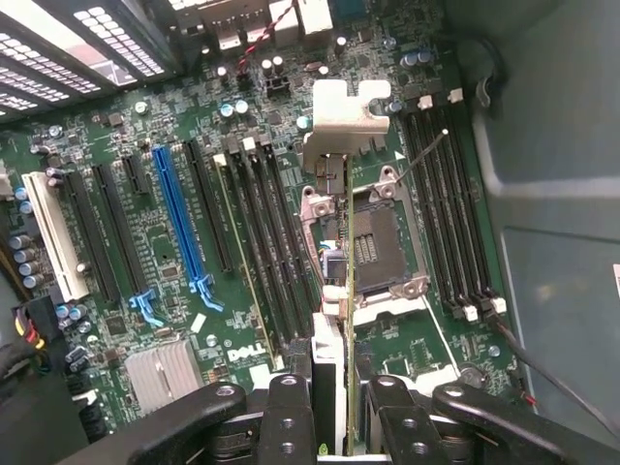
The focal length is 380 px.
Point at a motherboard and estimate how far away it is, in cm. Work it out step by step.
Position in the image: (179, 223)
Opposite edges: (24, 279), (482, 188)
Span in pixels = √((482 - 24)² + (279 - 188)²) = 467 px
Actual span ≈ 31.7 cm
Depth = focal length · actual span / span in pixels = 380 · 31.7 / 467 = 25.8 cm
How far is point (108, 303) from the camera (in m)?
0.263
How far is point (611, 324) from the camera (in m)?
0.184
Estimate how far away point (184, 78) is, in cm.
25.0
